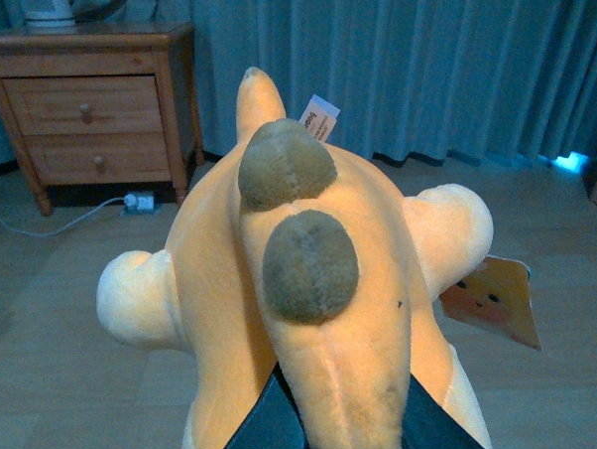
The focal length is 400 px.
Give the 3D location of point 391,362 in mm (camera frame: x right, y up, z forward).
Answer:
(16, -23, 66)

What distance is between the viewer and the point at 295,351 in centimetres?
6.5

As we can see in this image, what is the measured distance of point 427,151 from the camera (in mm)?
1456

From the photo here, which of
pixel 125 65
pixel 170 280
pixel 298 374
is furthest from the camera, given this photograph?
pixel 125 65

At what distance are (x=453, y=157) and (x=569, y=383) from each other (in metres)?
0.99

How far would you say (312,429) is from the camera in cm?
6.1

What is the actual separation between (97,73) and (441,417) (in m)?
1.16

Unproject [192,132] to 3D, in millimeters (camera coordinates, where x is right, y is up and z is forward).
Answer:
(-361, 314, 1348)

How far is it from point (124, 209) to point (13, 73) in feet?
1.49

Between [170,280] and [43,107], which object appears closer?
[170,280]

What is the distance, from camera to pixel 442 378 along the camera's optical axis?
0.13 meters

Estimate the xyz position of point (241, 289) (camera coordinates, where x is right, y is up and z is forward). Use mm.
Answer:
(-16, -19, 114)

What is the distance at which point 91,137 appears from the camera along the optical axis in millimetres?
1090

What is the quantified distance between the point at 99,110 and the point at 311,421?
3.860 ft

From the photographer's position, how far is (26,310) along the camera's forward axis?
86.6 centimetres

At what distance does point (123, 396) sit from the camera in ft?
2.27

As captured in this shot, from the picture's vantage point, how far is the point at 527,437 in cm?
62.7

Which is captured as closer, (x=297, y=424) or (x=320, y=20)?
(x=297, y=424)

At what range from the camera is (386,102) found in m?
1.39

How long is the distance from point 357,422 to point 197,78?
1425 millimetres

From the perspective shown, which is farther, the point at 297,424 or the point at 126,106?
the point at 126,106

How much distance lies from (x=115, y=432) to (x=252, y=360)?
2.229ft

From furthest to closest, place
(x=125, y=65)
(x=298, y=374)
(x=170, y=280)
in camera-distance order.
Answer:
1. (x=125, y=65)
2. (x=170, y=280)
3. (x=298, y=374)
